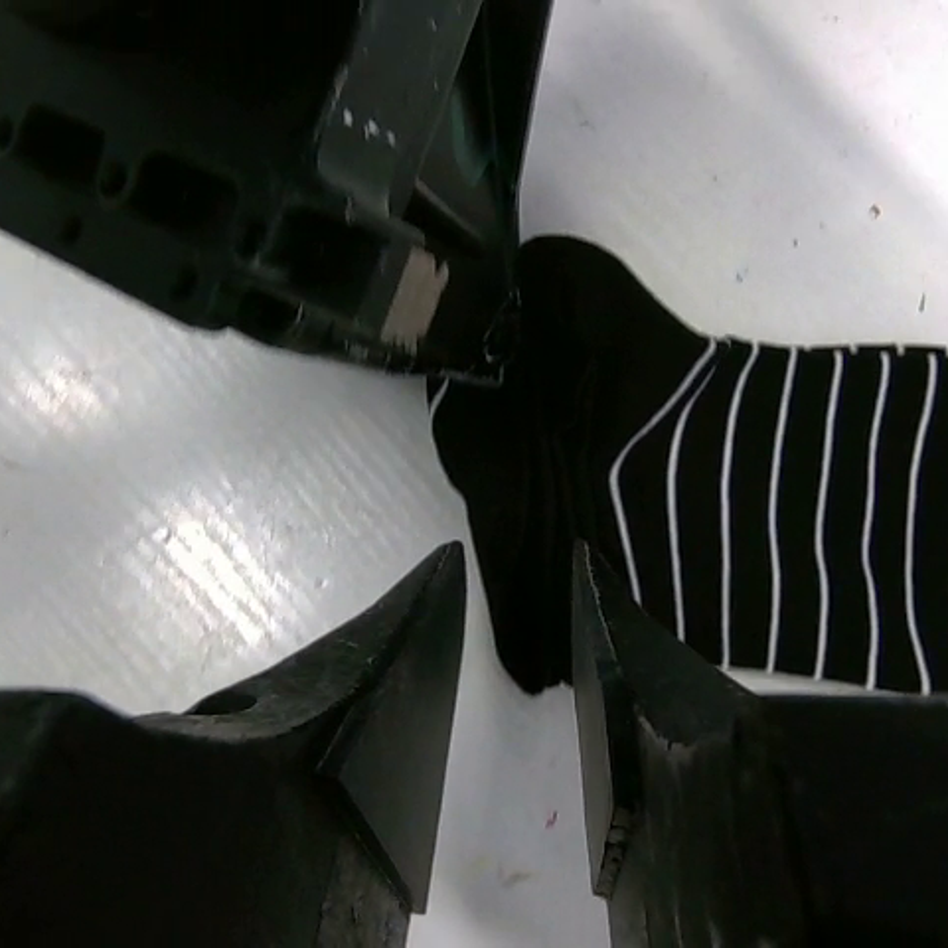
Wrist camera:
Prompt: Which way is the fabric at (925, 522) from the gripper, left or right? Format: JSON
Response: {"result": "right"}

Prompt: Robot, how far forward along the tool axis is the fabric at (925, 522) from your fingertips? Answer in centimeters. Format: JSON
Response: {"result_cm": 2.7}

